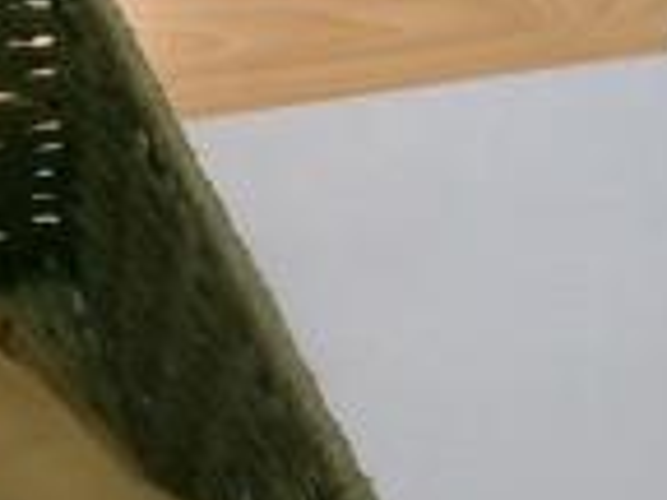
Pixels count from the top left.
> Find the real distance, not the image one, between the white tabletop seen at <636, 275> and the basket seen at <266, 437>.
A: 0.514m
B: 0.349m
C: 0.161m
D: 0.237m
D
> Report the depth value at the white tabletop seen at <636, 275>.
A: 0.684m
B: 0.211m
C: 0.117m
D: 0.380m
D
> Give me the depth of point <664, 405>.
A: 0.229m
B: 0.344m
B
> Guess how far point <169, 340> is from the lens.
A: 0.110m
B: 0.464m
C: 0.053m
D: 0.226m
D
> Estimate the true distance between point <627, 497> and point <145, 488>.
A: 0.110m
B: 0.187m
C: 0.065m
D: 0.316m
B
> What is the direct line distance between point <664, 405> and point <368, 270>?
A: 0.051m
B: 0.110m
B
